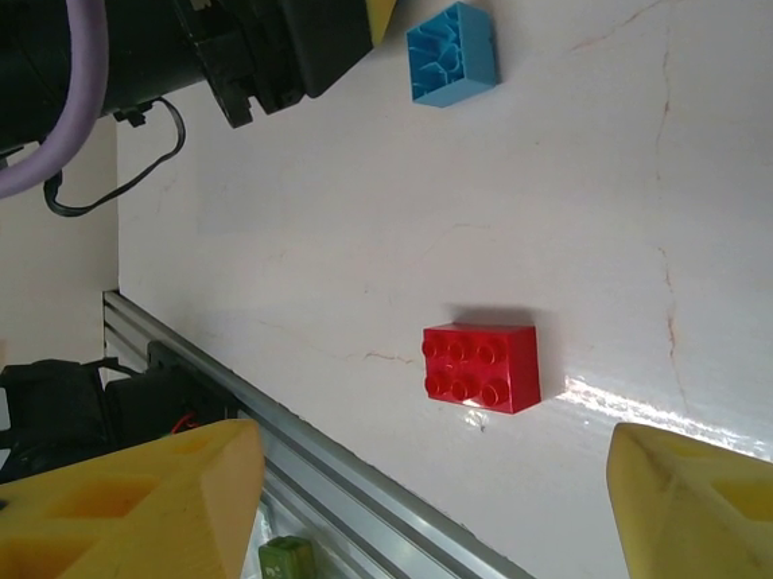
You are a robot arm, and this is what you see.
<question>Calling sorted(objects, key=lambda o: o.y) on pixel coordinates with y pointing down, which is last, the red lego at pixel (477, 365) or the blue lego at pixel (450, 49)? Format: JSON</question>
<answer>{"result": "the red lego"}</answer>
<question>Zoomed in at the bottom of this image and scrolling up, which of the red lego at pixel (477, 365) or the blue lego at pixel (450, 49) comes into view first? Format: JSON</question>
<answer>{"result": "the red lego"}</answer>
